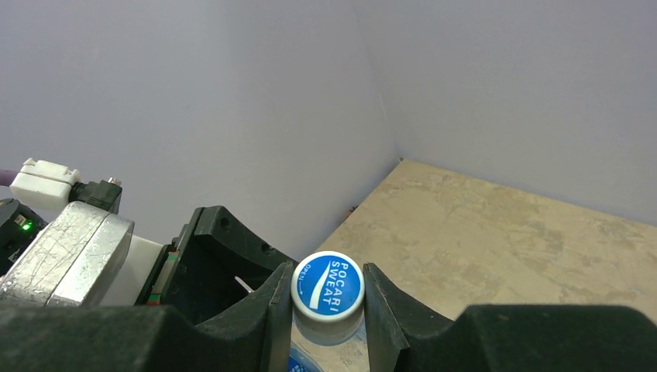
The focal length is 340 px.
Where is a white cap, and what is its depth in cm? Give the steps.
Pixel: (327, 277)
Edge pixels: (328, 251), (328, 344)
Span in pixels = 344 − 251 = 93 px
Actual span ≈ 3.4 cm
Depth = focal length × actual span ÷ span in pixels = 340 × 3.4 ÷ 93 = 12.4 cm
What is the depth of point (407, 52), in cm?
71.3
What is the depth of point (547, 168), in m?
0.659
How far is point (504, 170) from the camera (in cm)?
73.9
